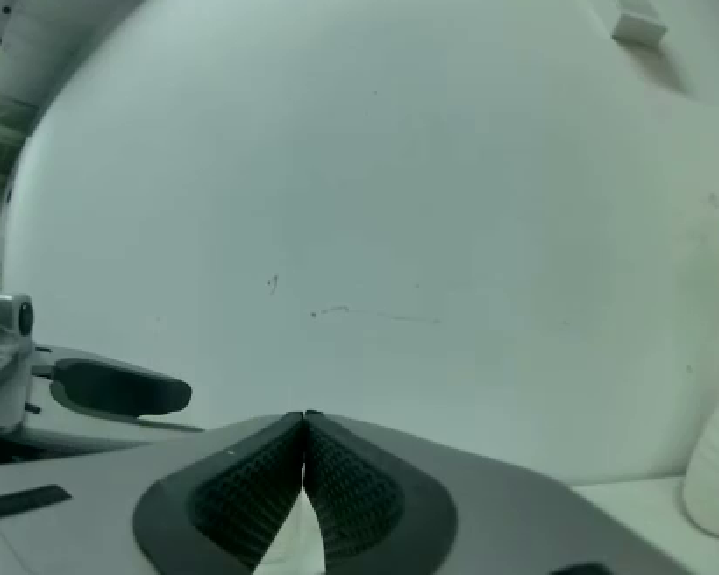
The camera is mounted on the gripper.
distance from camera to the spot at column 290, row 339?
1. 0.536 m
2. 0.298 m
2.
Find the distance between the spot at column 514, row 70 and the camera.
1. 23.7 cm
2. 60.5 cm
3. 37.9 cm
1.
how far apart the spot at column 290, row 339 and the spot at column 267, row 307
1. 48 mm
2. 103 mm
1.
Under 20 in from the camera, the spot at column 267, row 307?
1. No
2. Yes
2.
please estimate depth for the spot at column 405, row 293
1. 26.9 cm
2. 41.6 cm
1.
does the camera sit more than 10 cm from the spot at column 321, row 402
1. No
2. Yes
2.
